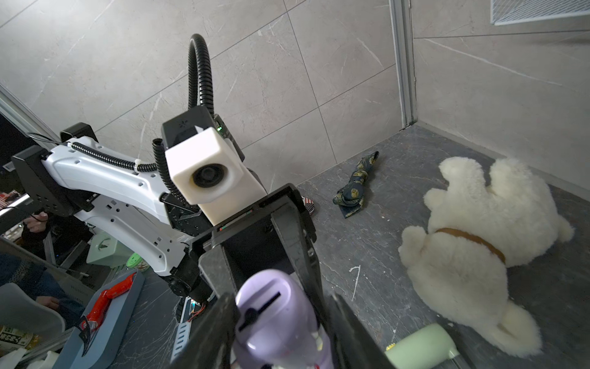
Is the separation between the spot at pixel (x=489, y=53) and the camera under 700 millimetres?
yes
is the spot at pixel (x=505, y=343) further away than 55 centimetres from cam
no
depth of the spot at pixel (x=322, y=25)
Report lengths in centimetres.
56.8 centimetres
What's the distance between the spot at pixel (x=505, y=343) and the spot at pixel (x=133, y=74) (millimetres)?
867 millimetres
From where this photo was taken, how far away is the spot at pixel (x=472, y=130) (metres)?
0.521 metres
